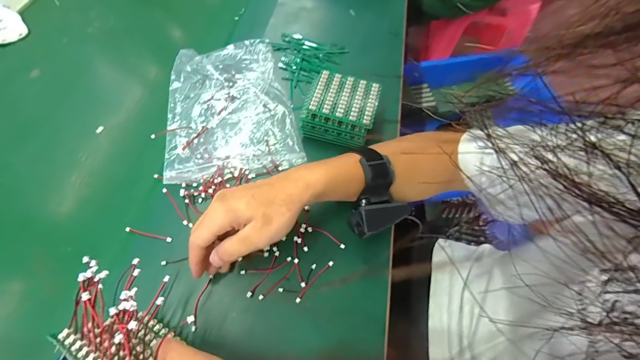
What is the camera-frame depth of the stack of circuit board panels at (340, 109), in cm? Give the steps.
Edges: (303, 102), (374, 120)
Physical span across the view: about 10.1 cm
Span in the image = sqrt((374 - 303)^2 + (120 - 102)^2) = 73 px
Focal length: about 290 px
Depth = focal length * physical span / span in the image = 290 * 10.1 / 73 = 40.1 cm
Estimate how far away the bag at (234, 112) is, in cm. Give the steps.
Edges: (249, 39), (249, 177)
Physical span across the view: about 20.1 cm
Span in the image = 177 - 39 = 138 px
Depth = focal length * physical span / span in the image = 290 * 20.1 / 138 = 42.2 cm
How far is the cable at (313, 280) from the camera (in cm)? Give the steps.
Edges: (331, 260), (295, 302)
Physical span across the view: about 6.1 cm
Span in the image = sqrt((331 - 295)^2 + (302 - 260)^2) = 55 px
Depth = focal length * physical span / span in the image = 290 * 6.1 / 55 = 32.2 cm
